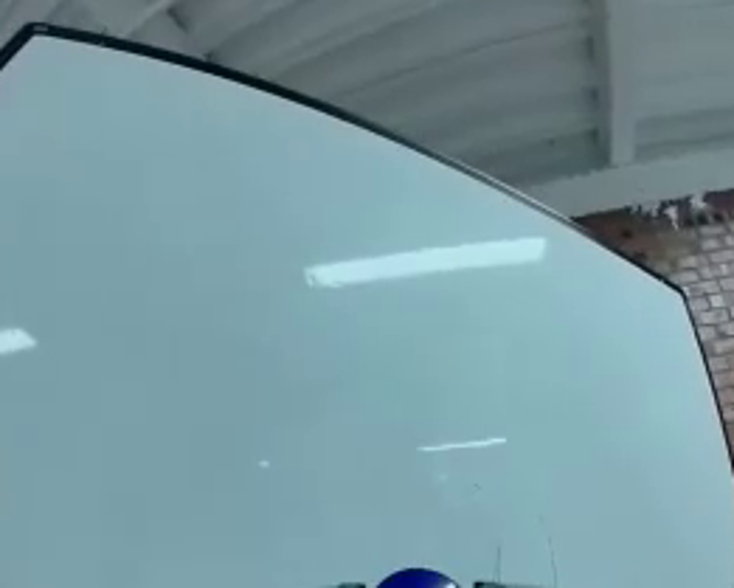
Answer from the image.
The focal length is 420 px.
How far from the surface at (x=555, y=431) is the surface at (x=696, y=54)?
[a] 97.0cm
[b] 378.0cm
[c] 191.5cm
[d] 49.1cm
c

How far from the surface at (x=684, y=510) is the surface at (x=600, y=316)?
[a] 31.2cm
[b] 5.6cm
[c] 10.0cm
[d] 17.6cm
a

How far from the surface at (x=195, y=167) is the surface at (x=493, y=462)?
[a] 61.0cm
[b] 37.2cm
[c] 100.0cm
b

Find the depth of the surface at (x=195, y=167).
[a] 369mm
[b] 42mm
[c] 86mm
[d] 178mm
a

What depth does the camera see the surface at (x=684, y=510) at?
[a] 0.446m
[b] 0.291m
a

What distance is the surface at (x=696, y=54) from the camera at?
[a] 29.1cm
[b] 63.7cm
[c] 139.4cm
c

